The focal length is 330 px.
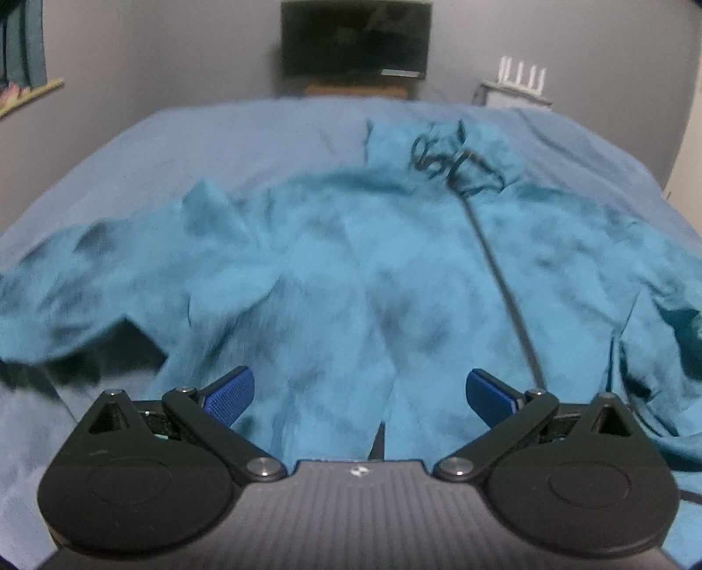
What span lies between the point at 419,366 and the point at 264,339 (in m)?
0.121

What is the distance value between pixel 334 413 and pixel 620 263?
1.499 feet

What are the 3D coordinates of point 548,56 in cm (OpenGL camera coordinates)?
(103.4, 129.5, -118.0)

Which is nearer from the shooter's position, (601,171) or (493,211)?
(493,211)

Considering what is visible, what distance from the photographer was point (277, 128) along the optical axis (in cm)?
61.9

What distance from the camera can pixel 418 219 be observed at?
0.404 m

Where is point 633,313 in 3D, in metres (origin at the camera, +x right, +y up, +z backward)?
(0.337, -0.022, -0.294)

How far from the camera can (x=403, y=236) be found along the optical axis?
1.233ft

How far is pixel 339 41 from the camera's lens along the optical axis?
1203 millimetres

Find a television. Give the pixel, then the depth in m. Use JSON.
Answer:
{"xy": [355, 37], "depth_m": 1.188}

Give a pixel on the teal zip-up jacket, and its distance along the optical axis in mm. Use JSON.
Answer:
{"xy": [351, 280], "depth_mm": 315}

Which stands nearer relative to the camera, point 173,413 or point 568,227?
point 173,413

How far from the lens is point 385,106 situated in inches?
29.73

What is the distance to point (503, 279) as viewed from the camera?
0.347 metres

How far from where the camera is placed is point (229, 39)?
1232 mm

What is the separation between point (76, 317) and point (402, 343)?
1.063ft

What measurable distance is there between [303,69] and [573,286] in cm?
156.3

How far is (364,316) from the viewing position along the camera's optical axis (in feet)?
0.935

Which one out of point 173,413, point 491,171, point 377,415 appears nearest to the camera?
point 173,413

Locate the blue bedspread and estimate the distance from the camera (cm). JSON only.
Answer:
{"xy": [219, 140], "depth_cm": 57.2}
